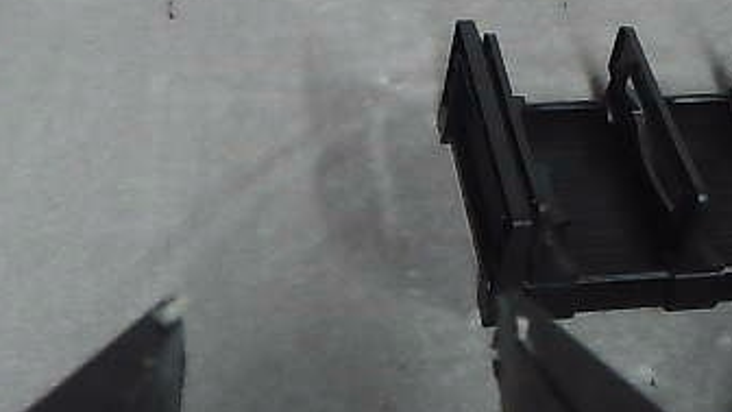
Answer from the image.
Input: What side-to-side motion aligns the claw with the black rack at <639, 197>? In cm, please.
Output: right: 15
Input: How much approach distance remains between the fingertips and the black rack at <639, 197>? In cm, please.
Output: 34
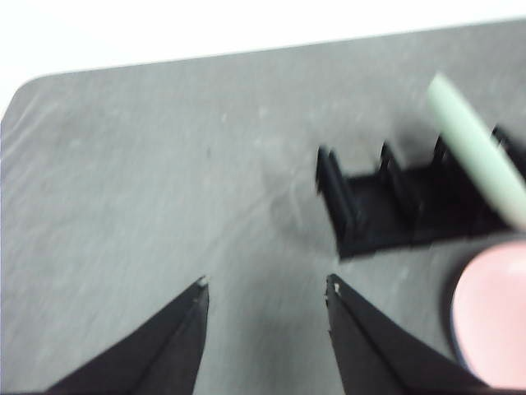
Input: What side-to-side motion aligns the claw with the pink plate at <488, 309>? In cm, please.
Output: right: 22
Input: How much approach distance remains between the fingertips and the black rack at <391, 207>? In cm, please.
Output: 33
